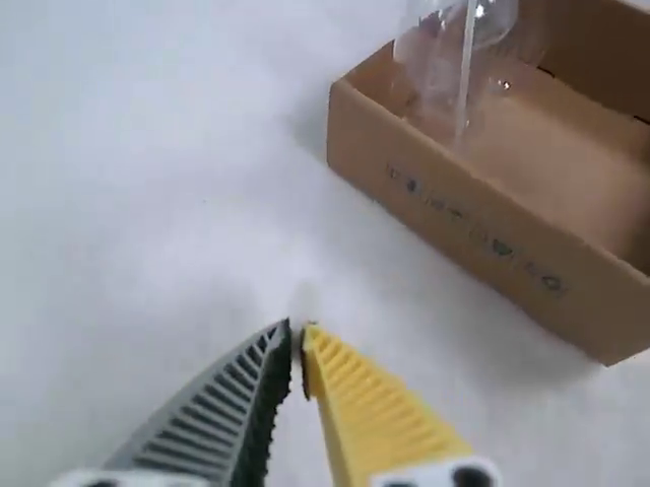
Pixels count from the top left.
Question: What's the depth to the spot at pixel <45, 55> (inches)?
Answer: I'd say 10.1 in.

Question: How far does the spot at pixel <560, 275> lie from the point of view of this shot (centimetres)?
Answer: Close to 16.1 cm.

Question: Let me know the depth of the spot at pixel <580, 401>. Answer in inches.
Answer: Maybe 6.8 in.

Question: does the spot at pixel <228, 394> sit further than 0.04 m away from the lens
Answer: yep

